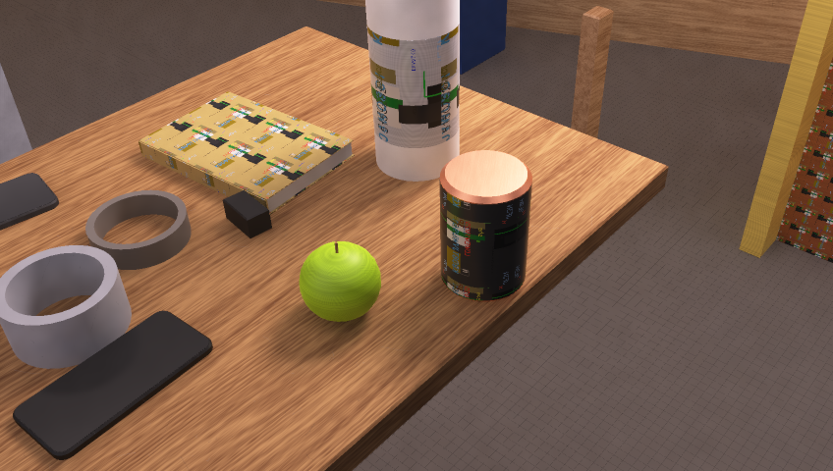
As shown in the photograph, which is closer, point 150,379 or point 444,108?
point 150,379

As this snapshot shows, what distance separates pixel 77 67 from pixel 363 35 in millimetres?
1075

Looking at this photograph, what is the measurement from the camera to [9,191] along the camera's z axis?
837mm

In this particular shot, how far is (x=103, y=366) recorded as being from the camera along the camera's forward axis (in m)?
0.645

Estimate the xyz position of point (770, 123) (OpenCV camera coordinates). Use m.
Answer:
(1.125, -0.357, 2.632)

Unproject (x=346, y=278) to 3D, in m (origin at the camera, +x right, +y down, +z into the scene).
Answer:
(-0.055, 0.034, 0.650)

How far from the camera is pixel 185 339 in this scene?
667 millimetres

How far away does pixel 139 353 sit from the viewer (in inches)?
25.79

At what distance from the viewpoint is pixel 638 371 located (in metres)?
1.830

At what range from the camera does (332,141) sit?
874mm

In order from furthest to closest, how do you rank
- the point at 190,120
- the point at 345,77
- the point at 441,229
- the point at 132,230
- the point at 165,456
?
the point at 345,77, the point at 190,120, the point at 132,230, the point at 441,229, the point at 165,456

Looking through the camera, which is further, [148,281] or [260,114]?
[260,114]

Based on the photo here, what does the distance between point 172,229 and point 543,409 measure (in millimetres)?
1175

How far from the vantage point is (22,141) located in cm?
227.4

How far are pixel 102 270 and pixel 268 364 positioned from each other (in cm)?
16.6

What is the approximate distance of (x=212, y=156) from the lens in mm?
858

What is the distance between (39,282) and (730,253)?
1827 millimetres
